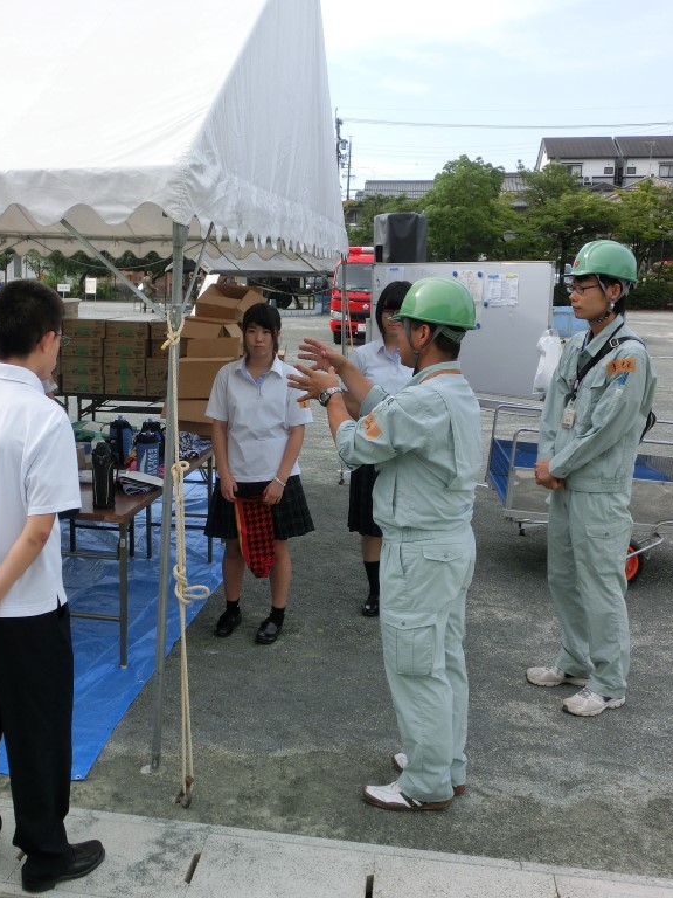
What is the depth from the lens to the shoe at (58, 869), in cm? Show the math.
Edge pixels: (20, 878), (105, 855)
Actual span across the line of sight ≈ 25.8 cm
Span in the image = √((105 - 20)² + (878 - 855)²) = 88 px
Focal length ≈ 970 px
Distance from the camera = focal length × actual span / span in the image = 970 × 25.8 / 88 = 284.4 cm
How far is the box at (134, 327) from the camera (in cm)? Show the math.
Edge pixels: (104, 328), (165, 329)
Actual span across the line of sight ≈ 51.9 cm
Span in the image = √((165 - 104)² + (329 - 328)²) = 61 px
Distance from the camera = focal length × actual span / span in the image = 970 × 51.9 / 61 = 825.3 cm
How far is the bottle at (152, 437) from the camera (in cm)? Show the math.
Edge pixels: (159, 421), (159, 458)
Actual span across the line of sight ≈ 19.8 cm
Span in the image = 458 - 421 = 37 px
Distance from the camera = focal length × actual span / span in the image = 970 × 19.8 / 37 = 519.1 cm
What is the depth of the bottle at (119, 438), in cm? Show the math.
Edge pixels: (123, 417), (121, 466)
Actual span across the line of sight ≈ 26.9 cm
Span in the image = √((123 - 121)² + (466 - 417)²) = 49 px
Distance from the camera = focal length × actual span / span in the image = 970 × 26.9 / 49 = 532.5 cm
